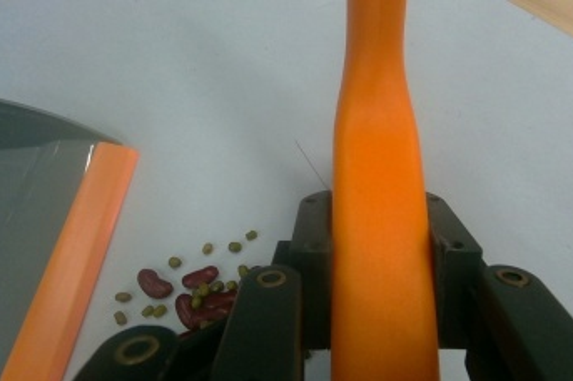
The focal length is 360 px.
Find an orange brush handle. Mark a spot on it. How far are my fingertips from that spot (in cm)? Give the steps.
Where the fingertips would meet: pixel (365, 221), depth: about 11.2 cm
Orange brush handle: pixel (385, 338), depth: about 7.3 cm
Forward = object depth - fingertip depth = 7.3 - 11.2 = -3.9 cm
Right of the fingertips: about 0.1 cm
Down from the fingertips: about 2.1 cm
Total distance = sqrt(forward^2 + right^2 + down^2) = sqrt((-3.9)^2 + 0.1^2 + 2.1^2) = 4.4 cm
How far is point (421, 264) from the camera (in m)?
0.080
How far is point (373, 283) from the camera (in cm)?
7.8
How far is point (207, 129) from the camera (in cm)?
17.5
